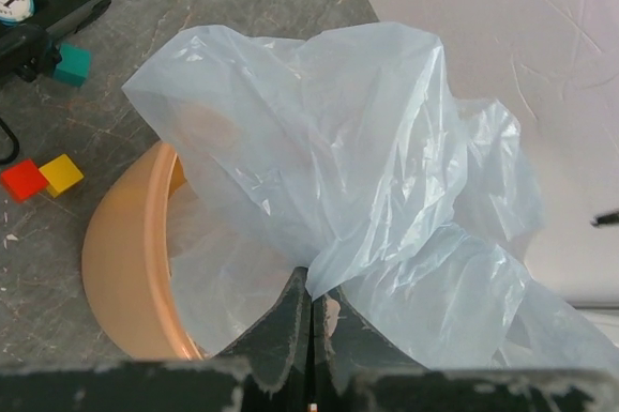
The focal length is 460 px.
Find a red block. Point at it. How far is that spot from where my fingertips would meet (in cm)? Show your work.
Where the fingertips would meet: at (313, 271), depth ≈ 14.9 cm
Red block: at (23, 180), depth ≈ 37.1 cm
Ahead = object depth − fingertip depth = 37.1 − 14.9 = 22.2 cm
Right of the fingertips ≈ -23.7 cm
Down from the fingertips ≈ -4.5 cm
Total distance = √(ahead² + right² + down²) = √(22.2² + (-23.7)² + (-4.5)²) = 32.8 cm
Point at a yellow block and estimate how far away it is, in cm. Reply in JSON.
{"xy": [60, 171], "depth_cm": 38.9}
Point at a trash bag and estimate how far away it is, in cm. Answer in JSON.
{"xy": [316, 128], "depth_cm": 15.0}
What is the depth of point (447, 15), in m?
0.697
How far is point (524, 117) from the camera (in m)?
0.716
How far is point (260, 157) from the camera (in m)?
0.150
